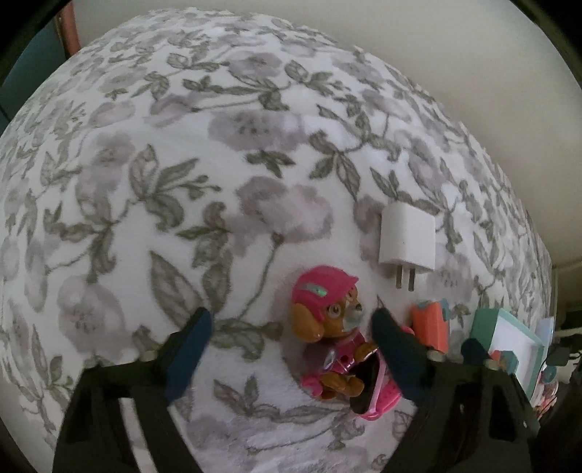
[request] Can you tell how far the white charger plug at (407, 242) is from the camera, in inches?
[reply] 5.2 inches
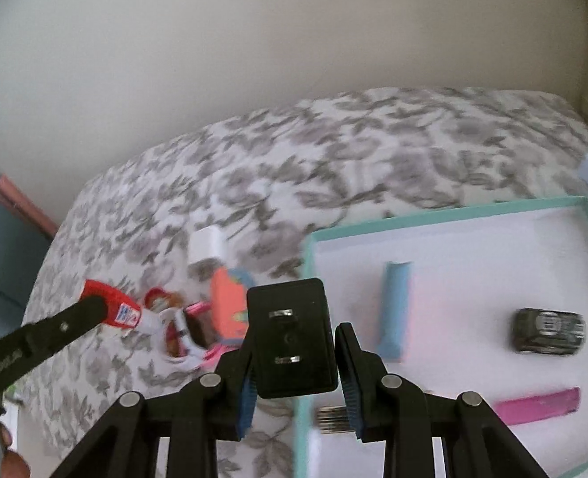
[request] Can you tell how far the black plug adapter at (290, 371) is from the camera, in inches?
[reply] 3.0 inches
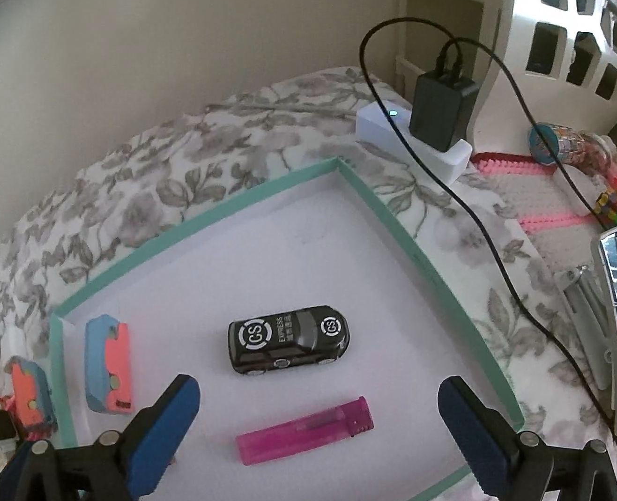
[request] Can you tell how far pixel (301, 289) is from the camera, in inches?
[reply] 7.7 inches
